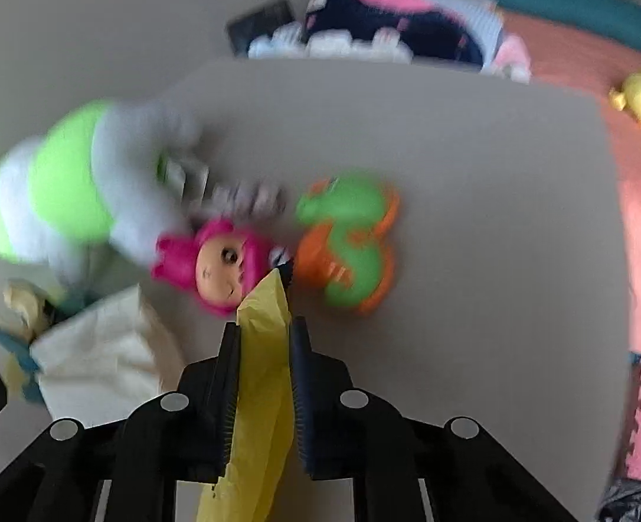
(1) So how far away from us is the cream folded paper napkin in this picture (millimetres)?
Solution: 135 millimetres
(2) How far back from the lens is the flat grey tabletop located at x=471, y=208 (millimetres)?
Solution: 194 millimetres
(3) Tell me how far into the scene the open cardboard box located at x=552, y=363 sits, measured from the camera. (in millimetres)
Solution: This photo doesn't show any open cardboard box.
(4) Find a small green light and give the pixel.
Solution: There isn't a small green light in this view.
